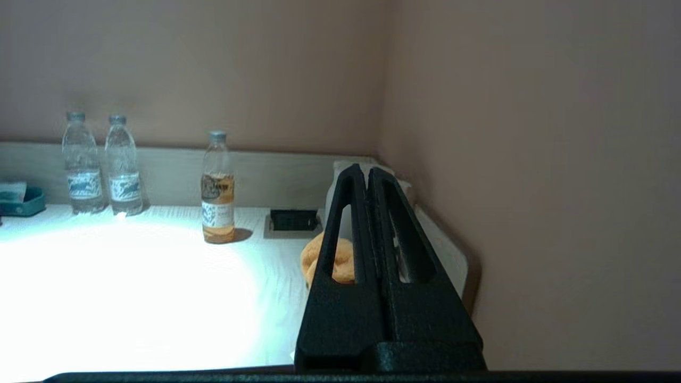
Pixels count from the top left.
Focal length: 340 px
Input: Where along the depth axis is the surface at (78, 40), counting from the camera, in cm? Leave out the unit.
Output: 74.5
Input: Does the surface at (224, 32) lie farther from the camera than the surface at (53, 337)?
Output: yes
Input: From this vantage point, how far off is the surface at (73, 65), in cm? Leave out the unit.
Output: 76.0
Input: So how far away from us is the surface at (447, 235) in this picture, in cm? Leave out the unit.
Output: 50.2
Input: Tell which is farther away: the surface at (471, 301) or the surface at (156, 280).
Output: surface at (156, 280)
